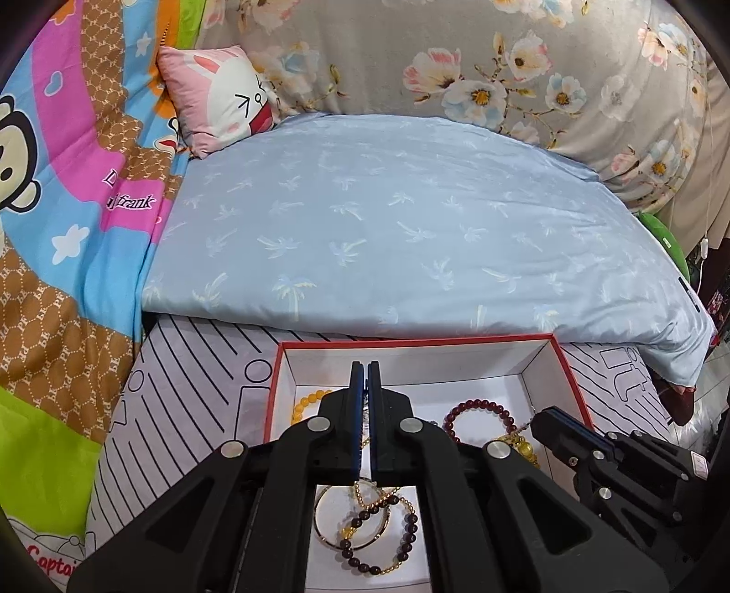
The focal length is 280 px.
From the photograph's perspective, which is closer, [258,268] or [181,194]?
[258,268]

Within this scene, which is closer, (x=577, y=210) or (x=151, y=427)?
(x=151, y=427)

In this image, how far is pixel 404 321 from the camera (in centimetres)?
24.9

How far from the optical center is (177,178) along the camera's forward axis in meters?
0.421

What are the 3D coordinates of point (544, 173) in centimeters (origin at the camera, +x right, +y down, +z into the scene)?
(53.9, -36.9, 65.7)

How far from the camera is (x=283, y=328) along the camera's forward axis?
25.7 cm

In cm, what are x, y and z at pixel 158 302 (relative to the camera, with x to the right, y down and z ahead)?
(-22.7, 0.7, 24.7)

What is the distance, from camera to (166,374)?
0.221 meters

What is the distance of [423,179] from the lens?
47.6 cm

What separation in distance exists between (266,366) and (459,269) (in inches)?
8.95

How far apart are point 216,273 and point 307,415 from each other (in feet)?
0.580

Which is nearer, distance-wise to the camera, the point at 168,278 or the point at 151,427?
the point at 151,427

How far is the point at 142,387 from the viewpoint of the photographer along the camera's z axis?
0.206 metres

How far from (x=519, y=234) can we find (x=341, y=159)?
36.4 centimetres

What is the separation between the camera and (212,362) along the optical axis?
0.239m

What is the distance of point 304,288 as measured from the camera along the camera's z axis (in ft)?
0.876

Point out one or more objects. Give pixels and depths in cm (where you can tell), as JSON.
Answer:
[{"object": "pale blue quilt", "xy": [411, 219], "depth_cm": 36.9}, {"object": "thin gold chain", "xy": [519, 430]}, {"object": "dark red bead bracelet", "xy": [477, 411]}, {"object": "floral cover", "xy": [502, 69]}]

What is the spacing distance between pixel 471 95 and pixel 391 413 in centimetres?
98.9
